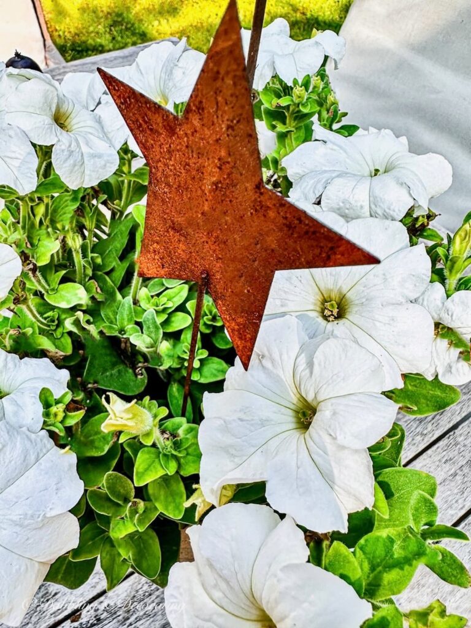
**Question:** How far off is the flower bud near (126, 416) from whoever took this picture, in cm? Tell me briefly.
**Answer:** Maybe 36.2 centimeters.

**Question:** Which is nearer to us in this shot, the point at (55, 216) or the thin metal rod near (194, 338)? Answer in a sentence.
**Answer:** The nearer one is the thin metal rod near (194, 338).

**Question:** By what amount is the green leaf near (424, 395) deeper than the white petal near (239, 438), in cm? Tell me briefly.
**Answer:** Roughly 6.6 centimeters farther from the camera.

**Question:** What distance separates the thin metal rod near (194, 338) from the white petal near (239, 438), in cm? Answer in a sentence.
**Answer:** It's about 4.8 centimeters.

